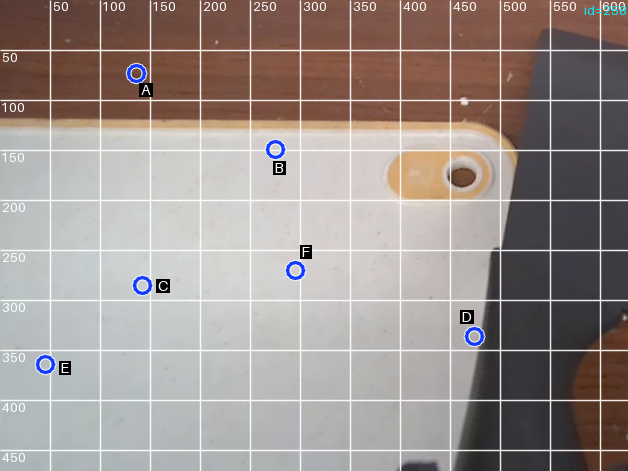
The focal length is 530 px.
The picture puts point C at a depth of 243 millimetres.
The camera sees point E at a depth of 237 millimetres.
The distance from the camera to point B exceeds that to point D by 60 millimetres.
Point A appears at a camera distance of 304 millimetres.
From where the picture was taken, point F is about 230 millimetres away.
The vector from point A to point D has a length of 211 millimetres.
